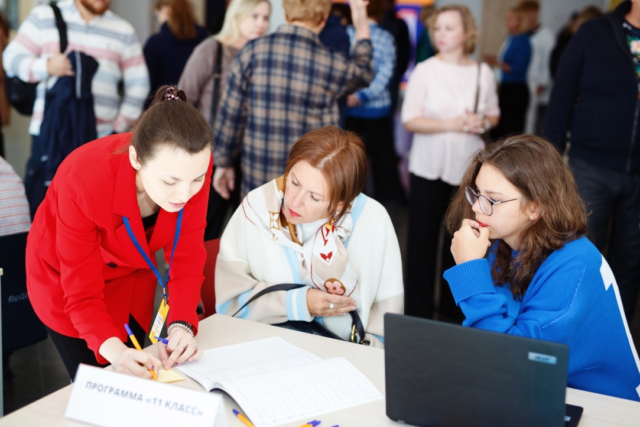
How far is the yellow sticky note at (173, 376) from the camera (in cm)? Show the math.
Edges: (158, 376), (185, 379)
True size ≈ 6.1 cm
Apparent size = √((185 - 158)² + (379 - 376)²) = 27 px
Focal length ≈ 630 px
Depth = focal length · true size / apparent size = 630 · 6.1 / 27 = 142.3 cm
